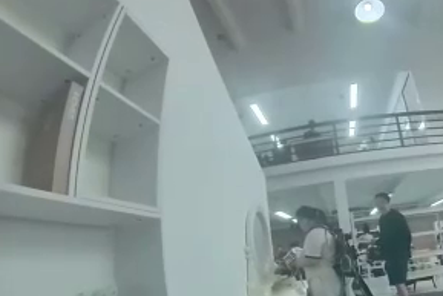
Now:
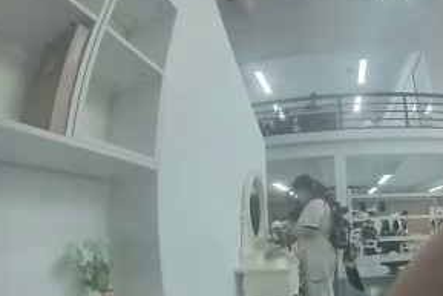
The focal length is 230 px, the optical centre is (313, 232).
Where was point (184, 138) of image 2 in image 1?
[185, 182]
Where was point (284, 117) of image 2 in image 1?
[281, 147]
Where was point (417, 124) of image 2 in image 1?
[412, 143]
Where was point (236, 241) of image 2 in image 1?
[243, 276]
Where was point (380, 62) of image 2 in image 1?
[370, 85]
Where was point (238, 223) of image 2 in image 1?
[243, 258]
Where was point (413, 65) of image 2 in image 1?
[402, 85]
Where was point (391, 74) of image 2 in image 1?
[382, 96]
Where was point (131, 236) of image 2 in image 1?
[138, 284]
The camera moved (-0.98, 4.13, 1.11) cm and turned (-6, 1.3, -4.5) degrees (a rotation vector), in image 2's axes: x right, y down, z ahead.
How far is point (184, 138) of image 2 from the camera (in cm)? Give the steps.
Match in image 1: (185, 182)
Lens distortion: too large to triangulate
Depth by eye ~ 87.0 cm
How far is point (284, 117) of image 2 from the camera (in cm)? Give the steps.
Match in image 1: (281, 147)
Lens distortion: too large to triangulate
Depth by eye ~ 412.3 cm
